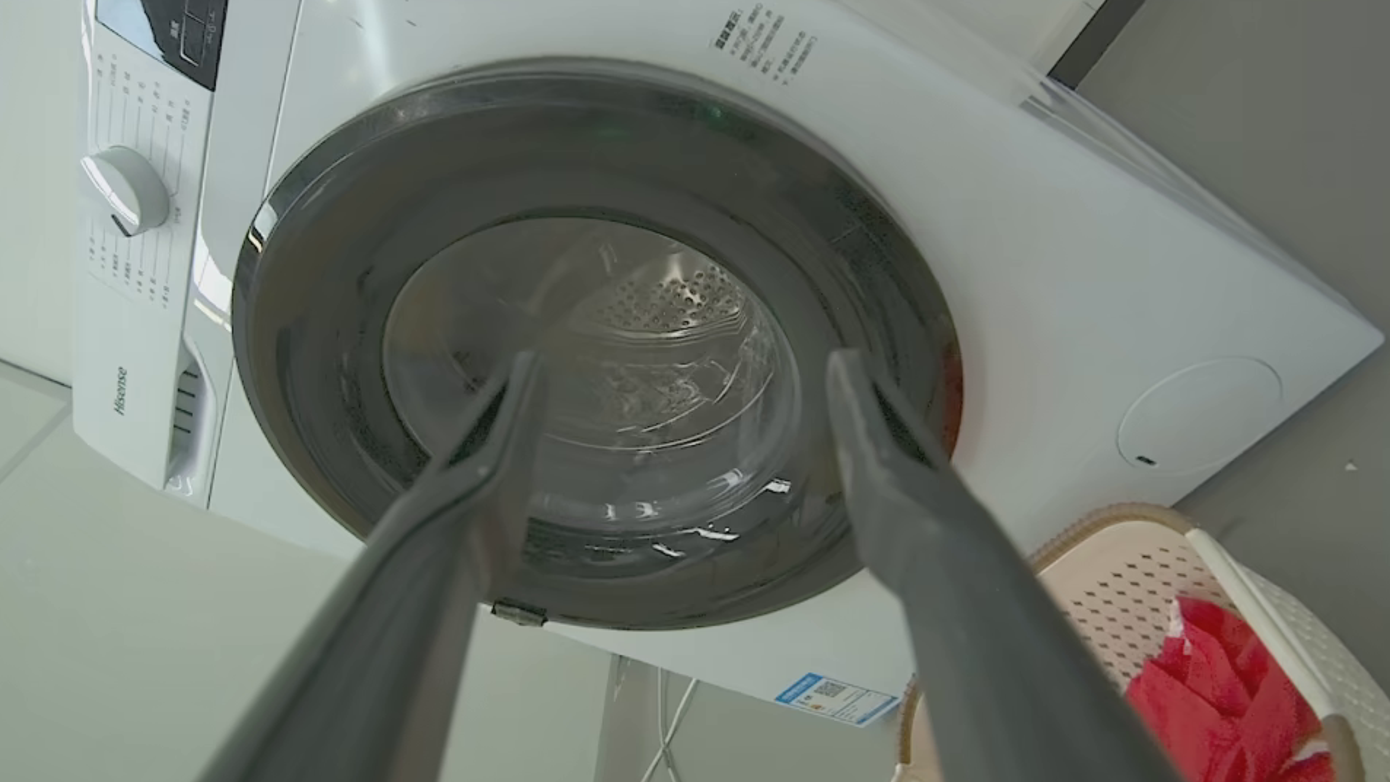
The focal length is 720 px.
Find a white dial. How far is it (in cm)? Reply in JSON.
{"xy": [121, 174], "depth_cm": 44.3}
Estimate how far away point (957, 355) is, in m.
0.434
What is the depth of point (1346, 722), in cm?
31.5
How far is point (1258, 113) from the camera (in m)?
0.671
